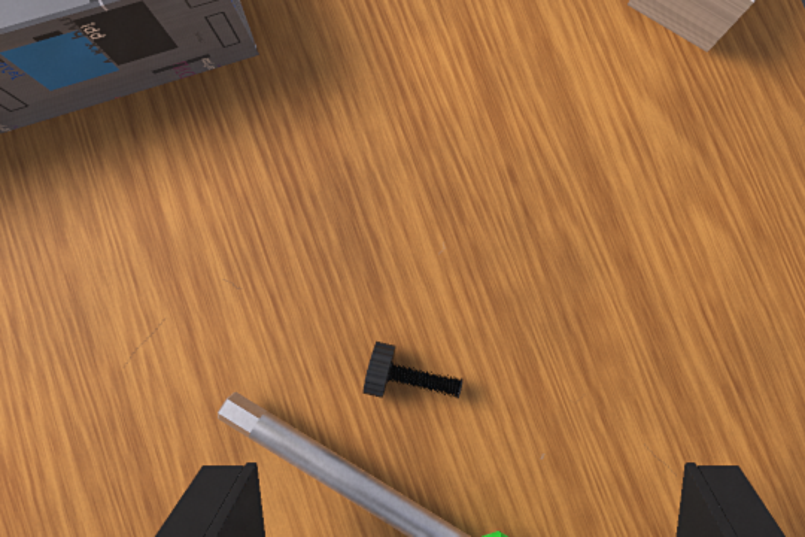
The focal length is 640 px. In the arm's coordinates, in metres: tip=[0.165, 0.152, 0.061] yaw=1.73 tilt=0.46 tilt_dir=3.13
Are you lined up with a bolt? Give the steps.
Bolt: at (388, 372)
Where the gripper would land: (459, 468)
Offset right in the picture: about -0.020 m
Offset up in the picture: about 0.027 m
Picture right, in the arm's axes = (cos(yaw), sin(yaw)) = (cos(1.73), sin(1.73)) = (-0.159, 0.987)
Picture up, in the arm's axes = (-sin(yaw), cos(yaw)) = (-0.987, -0.159)
Move = offset right * picture right + offset up * picture up = -0.020 * (-0.159, 0.987) + 0.027 * (-0.987, -0.159) = (-0.023, -0.024) m
Target = tip + move = (0.165, 0.152) + (-0.023, -0.024) = (0.142, 0.128) m
Distance to move = sqrt((-0.023)^2 + (-0.024)^2) = 0.033 m
Lined up (within 0.02 m)? 0.033 >= 0.02, so no
